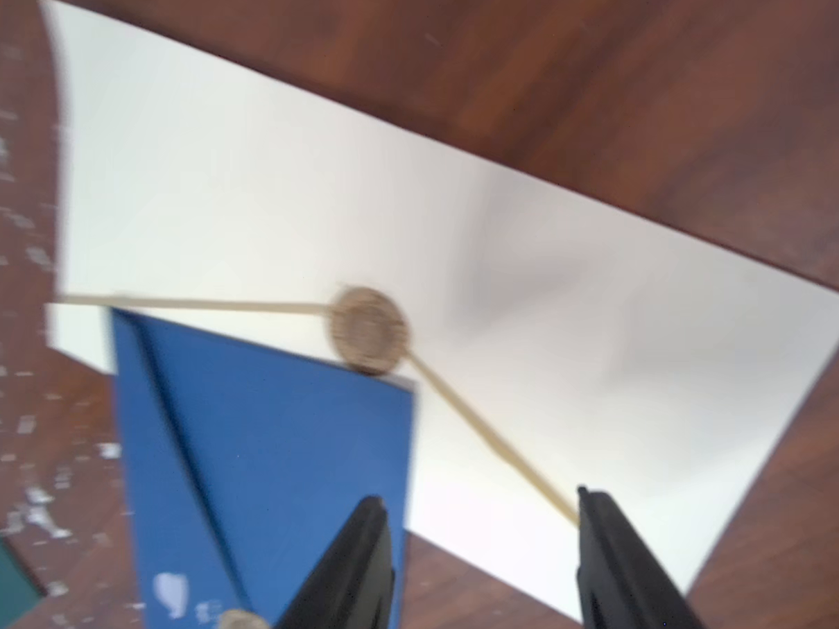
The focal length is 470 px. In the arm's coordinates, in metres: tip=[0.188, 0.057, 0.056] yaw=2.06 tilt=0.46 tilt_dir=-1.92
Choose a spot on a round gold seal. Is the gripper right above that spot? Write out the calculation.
Round gold seal: pixel (367, 329)
Going straight down, the gripper lands at: (508, 426)
Error right in the picture ≈ -0.043 m
Error up in the picture ≈ 0.023 m
Picture right, in the arm's axes = (cos(yaw), sin(yaw)) = (cos(2.06), sin(2.06)) = (-0.470, 0.883)
Picture up, in the arm's axes = (-sin(yaw), cos(yaw)) = (-0.883, -0.470)
Move = error right × picture right + error up × picture up = -0.043 × (-0.470, 0.883) + 0.023 × (-0.883, -0.470) = (0.000, -0.049) m
New position = tip + move = (0.188, 0.057) + (0.000, -0.049) = (0.188, 0.008) m
Distance to move = √(0.000² + (-0.049)²) = 0.049 m
Lined up (within 0.02 m)? 0.049 ≥ 0.02, so no
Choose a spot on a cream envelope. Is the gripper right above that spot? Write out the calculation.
Cream envelope: pixel (478, 498)
Going straight down, the gripper lands at: (508, 426)
Error right in the picture ≈ -0.008 m
Error up in the picture ≈ -0.024 m
Picture right, in the arm's axes = (cos(yaw), sin(yaw)) = (cos(2.06), sin(2.06)) = (-0.470, 0.883)
Picture up, in the arm's axes = (-sin(yaw), cos(yaw)) = (-0.883, -0.470)
Move = error right × picture right + error up × picture up = -0.008 × (-0.470, 0.883) + (-0.024) × (-0.883, -0.470) = (0.025, 0.004) m
New position = tip + move = (0.188, 0.057) + (0.025, 0.004) = (0.213, 0.061) m
Distance to move = √(0.025² + 0.004²) = 0.025 m
Lined up (within 0.02 m)? 0.025 ≥ 0.02, so no
